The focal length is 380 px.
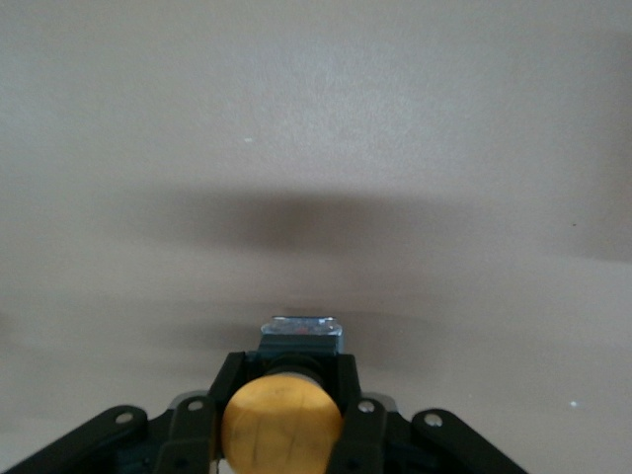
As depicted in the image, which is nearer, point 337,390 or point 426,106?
point 337,390

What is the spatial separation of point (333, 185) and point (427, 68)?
0.074 metres

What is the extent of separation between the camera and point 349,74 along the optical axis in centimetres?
19.1

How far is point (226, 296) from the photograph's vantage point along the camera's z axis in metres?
0.214

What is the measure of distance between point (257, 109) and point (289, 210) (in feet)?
0.179

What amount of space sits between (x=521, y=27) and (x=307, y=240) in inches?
5.90

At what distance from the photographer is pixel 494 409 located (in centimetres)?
22.3

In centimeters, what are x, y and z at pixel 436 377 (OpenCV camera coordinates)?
(6.8, 8.1, 22.0)

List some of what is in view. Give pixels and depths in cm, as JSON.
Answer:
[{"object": "yellow button", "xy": [281, 430], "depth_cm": 11.5}]

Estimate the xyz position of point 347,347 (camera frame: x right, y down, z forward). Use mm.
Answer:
(16, 62, 218)

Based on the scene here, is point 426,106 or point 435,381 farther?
point 435,381

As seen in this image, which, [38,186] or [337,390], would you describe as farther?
[38,186]

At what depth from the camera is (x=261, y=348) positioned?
154 mm

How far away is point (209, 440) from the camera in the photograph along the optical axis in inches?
3.83

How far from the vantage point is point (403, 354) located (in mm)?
218

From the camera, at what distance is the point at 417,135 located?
19.6 centimetres

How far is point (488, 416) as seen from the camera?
0.734 ft

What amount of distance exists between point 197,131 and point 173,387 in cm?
14.8
